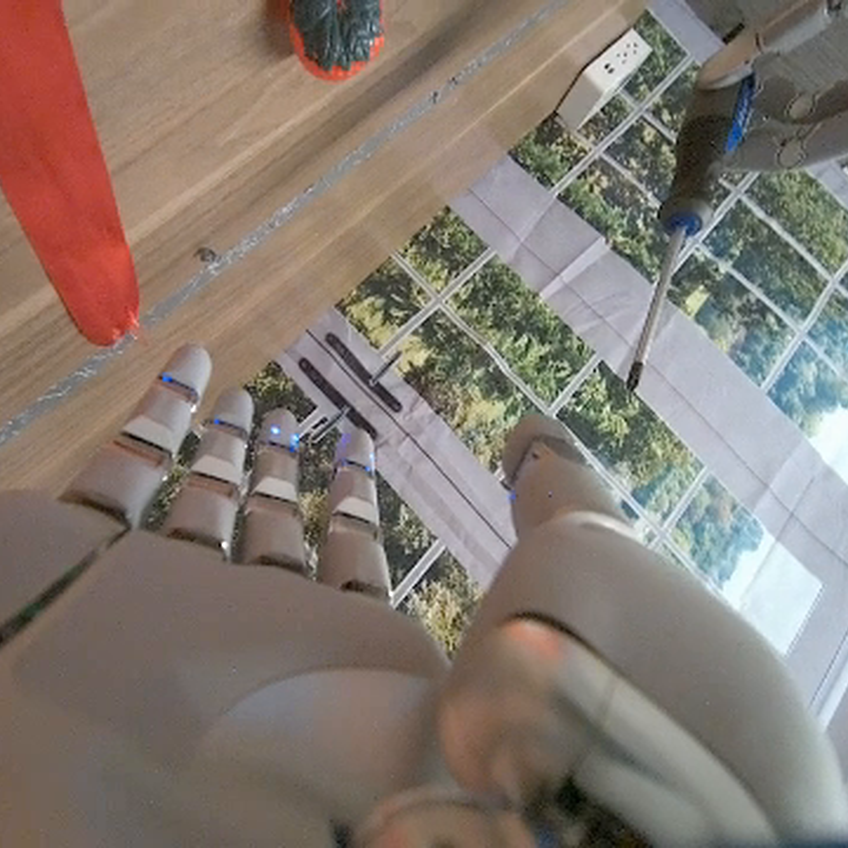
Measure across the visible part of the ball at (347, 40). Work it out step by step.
True span ≈ 3.9 cm
Edge pixels: (290, 40), (382, 40)
Span in the image = 382 - 290 = 92 px
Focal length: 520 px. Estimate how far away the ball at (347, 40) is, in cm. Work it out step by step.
Distance from the camera = focal length * true span / span in the image = 520 * 3.9 / 92 = 22.0 cm
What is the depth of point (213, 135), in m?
0.255
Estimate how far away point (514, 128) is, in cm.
70.3
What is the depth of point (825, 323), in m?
0.798
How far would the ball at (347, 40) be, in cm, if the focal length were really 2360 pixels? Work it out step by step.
Distance from the camera = focal length * true span / span in the image = 2360 * 3.9 / 92 = 100.0 cm
